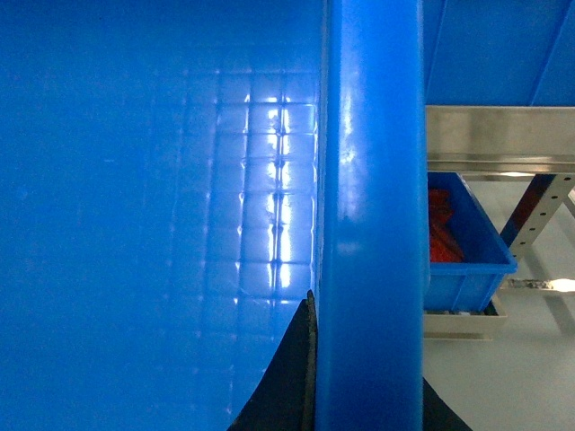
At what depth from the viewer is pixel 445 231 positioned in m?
1.012

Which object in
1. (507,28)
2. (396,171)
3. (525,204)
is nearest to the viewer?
(396,171)

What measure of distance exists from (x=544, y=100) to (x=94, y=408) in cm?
55.9

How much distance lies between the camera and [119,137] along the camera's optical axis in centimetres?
23.7

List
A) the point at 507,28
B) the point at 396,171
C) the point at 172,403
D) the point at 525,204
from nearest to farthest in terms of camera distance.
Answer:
1. the point at 396,171
2. the point at 172,403
3. the point at 507,28
4. the point at 525,204

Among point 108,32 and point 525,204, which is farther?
point 525,204

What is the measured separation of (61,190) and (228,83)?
0.427 ft

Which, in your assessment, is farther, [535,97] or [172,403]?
[535,97]

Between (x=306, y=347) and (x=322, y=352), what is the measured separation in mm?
15

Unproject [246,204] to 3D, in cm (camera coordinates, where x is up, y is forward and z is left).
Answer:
(1.1, 22.4, 2.9)

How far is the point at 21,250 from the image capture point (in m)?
0.227

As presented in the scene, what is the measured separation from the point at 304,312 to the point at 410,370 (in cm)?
3.6

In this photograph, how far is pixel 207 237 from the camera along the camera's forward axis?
0.728ft

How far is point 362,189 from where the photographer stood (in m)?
0.064

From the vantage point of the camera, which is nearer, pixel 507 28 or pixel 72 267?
pixel 72 267

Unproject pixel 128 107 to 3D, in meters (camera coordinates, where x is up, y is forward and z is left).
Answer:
(0.078, 0.240, 0.111)

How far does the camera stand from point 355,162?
0.065 metres

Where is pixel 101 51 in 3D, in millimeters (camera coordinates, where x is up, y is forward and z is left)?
(118, 245, 132)

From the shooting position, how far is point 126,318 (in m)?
0.213

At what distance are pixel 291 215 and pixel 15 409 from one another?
192 mm

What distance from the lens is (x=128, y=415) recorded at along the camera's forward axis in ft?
0.660

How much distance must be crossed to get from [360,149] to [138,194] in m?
0.199

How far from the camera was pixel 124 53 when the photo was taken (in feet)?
0.803
